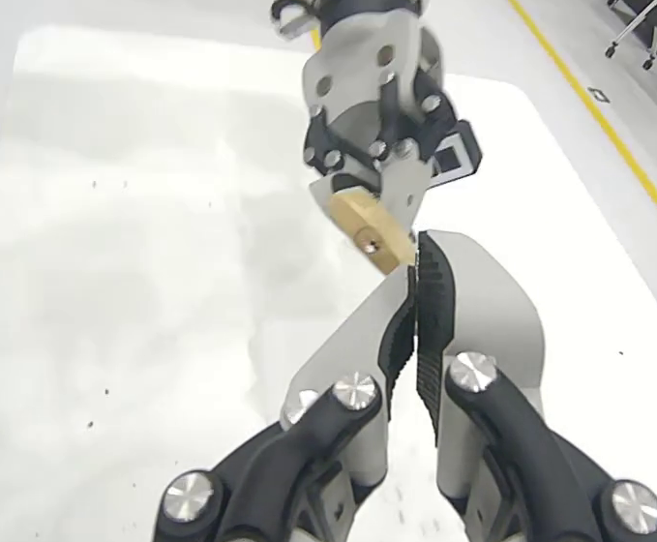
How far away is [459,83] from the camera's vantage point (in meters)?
0.59

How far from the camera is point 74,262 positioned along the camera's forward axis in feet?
1.12

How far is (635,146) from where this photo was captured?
86.24 inches

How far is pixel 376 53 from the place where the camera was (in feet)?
0.73

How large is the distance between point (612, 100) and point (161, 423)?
297.4 cm

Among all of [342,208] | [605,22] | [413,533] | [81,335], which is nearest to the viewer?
[342,208]

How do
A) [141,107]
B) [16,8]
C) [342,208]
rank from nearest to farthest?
1. [342,208]
2. [141,107]
3. [16,8]

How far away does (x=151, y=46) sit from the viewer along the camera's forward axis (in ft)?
1.61

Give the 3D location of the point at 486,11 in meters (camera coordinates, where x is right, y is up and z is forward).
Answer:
(0.983, 1.619, 2.670)

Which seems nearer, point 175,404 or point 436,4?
point 175,404

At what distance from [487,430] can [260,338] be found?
0.27 m

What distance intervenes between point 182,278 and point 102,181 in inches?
4.43

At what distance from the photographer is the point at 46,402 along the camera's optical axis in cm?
28.9

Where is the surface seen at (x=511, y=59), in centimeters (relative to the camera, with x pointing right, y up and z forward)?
(102.3, 118.0, 238.8)

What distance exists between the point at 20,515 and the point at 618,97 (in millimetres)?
3131

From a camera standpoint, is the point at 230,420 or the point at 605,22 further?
the point at 605,22

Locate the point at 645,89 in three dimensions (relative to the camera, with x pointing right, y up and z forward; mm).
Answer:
(2060, 1185, 2652)

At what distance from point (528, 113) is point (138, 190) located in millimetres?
498

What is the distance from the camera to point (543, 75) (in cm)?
237.6

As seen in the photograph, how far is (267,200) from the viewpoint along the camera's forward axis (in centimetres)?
41.0

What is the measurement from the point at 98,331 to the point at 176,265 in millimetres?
71

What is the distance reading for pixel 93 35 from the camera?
480 mm
